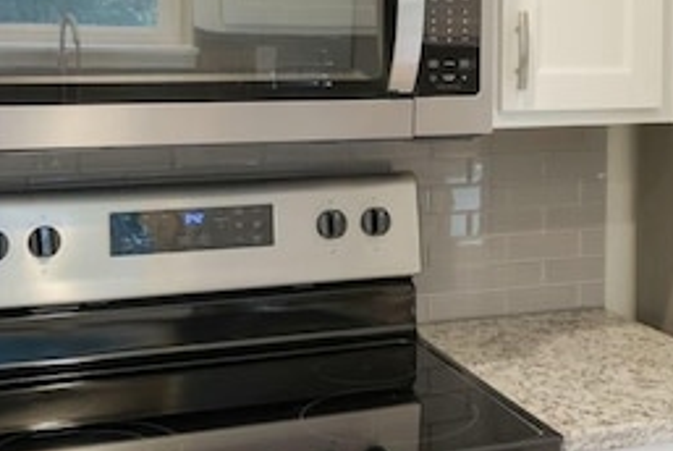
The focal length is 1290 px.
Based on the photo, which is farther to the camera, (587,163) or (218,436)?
(587,163)

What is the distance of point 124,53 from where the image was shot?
1781 millimetres

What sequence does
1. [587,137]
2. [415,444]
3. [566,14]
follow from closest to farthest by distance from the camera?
[415,444]
[566,14]
[587,137]

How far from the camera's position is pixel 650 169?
2361 mm

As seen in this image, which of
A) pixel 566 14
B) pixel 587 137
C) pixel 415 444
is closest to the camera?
pixel 415 444

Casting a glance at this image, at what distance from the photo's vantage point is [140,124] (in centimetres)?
180

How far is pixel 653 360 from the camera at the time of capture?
2081 mm

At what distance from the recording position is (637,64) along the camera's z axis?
2.05 metres

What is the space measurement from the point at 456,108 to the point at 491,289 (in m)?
0.56

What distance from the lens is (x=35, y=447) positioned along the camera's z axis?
69.8 inches

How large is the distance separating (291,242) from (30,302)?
0.41 m

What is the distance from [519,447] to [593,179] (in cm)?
85

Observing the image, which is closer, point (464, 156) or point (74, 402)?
point (74, 402)

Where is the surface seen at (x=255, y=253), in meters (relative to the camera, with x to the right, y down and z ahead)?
(-0.13, 0.04, 2.11)

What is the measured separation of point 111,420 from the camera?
189 centimetres

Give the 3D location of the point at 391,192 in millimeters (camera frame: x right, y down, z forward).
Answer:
(94, -55, 2193)

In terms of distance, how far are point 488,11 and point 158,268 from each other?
65 centimetres

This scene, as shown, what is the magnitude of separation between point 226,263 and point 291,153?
0.24 metres

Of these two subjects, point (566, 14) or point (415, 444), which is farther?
point (566, 14)

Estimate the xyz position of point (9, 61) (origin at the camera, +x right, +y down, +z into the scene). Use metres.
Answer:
(-0.42, -0.22, 1.74)

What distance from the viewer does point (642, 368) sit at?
2.03m

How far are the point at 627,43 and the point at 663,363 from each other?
52 centimetres

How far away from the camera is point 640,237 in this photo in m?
2.42
